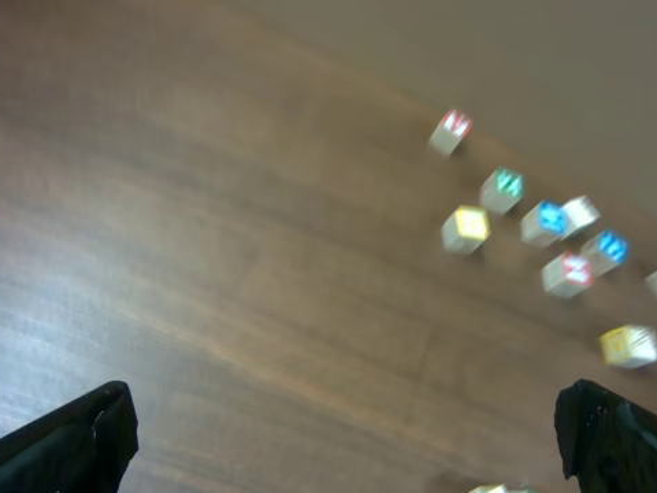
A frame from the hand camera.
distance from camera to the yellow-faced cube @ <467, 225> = 42.5 cm
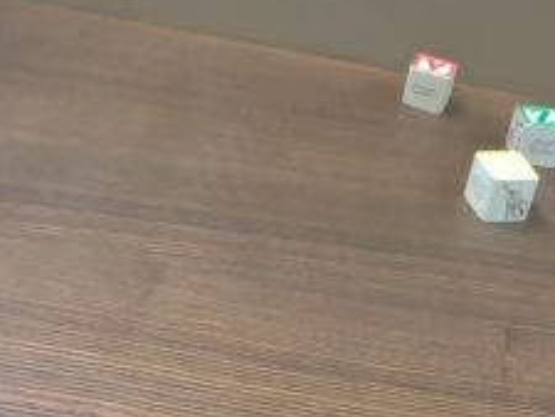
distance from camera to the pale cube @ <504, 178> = 45.3 cm
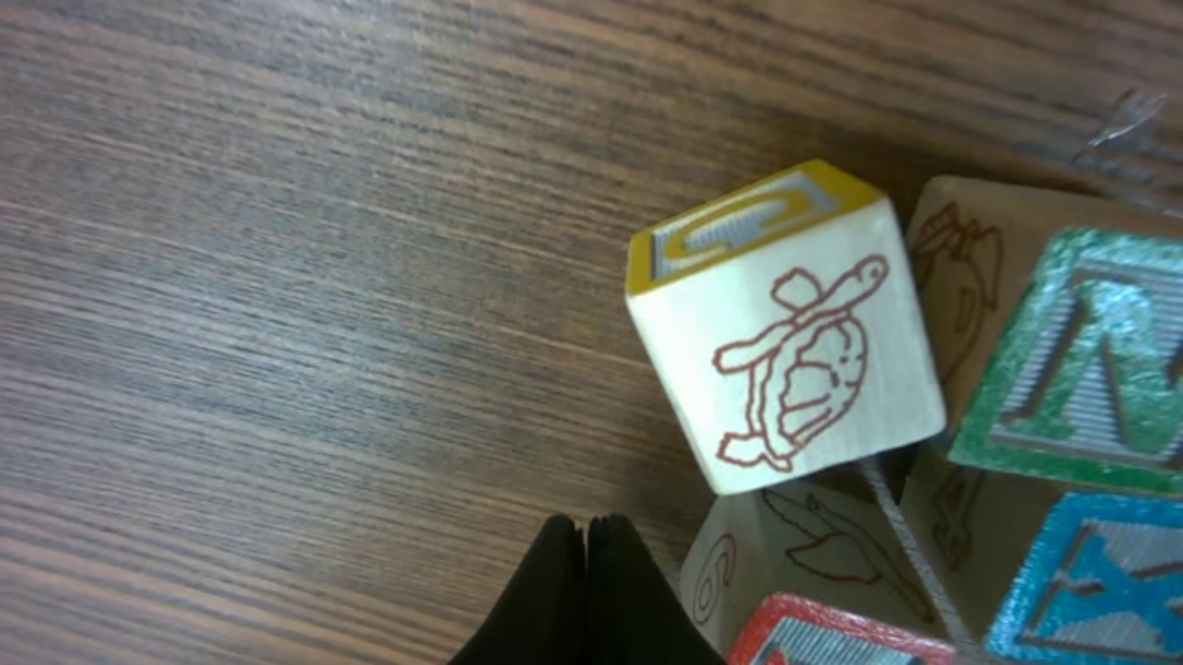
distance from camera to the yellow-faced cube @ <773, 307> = 6.6 cm
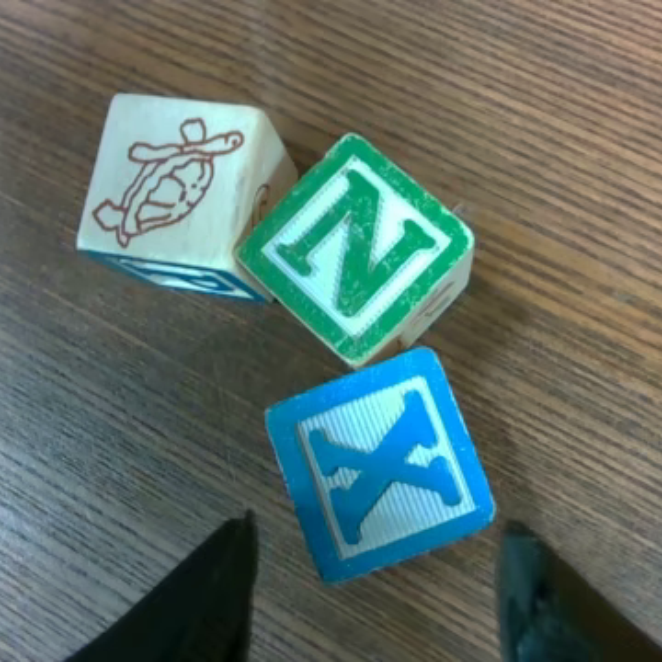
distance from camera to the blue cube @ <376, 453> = 9.4 cm
